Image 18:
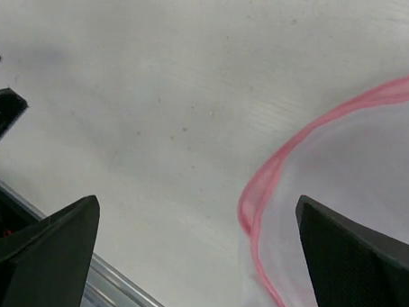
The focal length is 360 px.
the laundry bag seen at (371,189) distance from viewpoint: 226mm
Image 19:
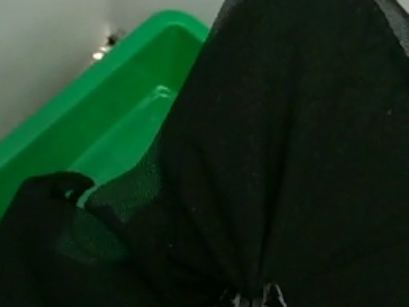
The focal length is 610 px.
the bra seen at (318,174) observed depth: 138mm
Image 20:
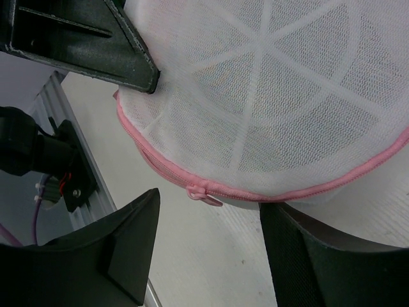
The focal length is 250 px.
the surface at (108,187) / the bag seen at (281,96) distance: 361mm
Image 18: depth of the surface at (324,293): 116mm
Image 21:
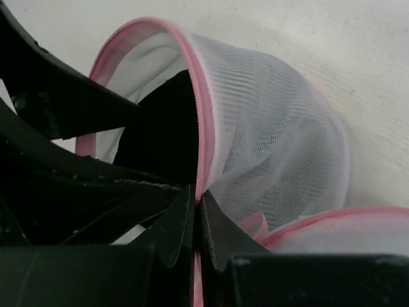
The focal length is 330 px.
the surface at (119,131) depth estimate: 239mm
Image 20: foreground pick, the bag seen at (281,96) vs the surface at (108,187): The bag seen at (281,96)
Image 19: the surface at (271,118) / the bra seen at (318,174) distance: 17mm
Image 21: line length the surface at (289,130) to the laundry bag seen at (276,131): 12mm
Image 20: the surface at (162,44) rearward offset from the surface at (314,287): 58mm
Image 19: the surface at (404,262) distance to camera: 136mm
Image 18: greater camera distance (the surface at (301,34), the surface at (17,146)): The surface at (17,146)
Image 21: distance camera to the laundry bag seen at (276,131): 173mm
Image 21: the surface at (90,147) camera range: 239mm
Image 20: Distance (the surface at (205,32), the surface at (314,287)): 110mm
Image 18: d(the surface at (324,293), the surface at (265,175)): 149mm
